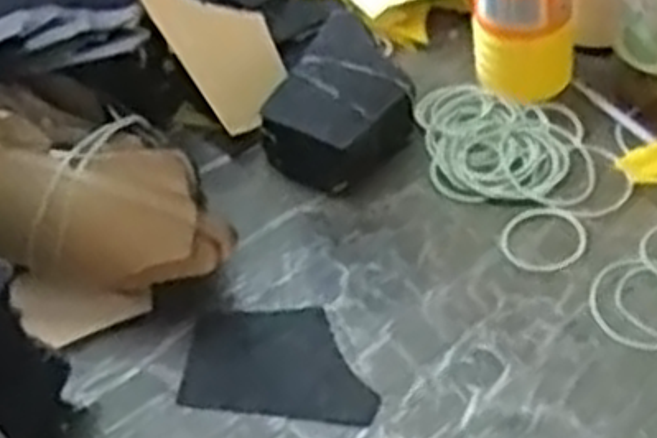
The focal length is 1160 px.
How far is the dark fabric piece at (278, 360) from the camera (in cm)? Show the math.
Endpoints: (181, 379), (381, 402)
Physical size ≈ 9.3 cm
Size in the image = √((381 - 181)² + (402 - 379)²) = 201 px
Depth = focal length · physical size / size in the image = 1160 · 9.3 / 201 = 53.7 cm
